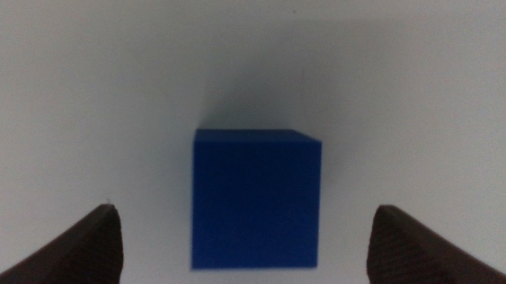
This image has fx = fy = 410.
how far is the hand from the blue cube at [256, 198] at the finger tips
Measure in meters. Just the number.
0.03
